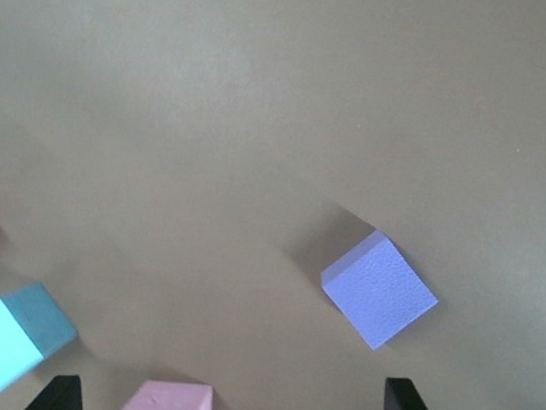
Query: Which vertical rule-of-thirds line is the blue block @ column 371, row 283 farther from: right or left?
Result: left
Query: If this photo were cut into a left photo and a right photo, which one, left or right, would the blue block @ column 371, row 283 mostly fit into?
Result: right
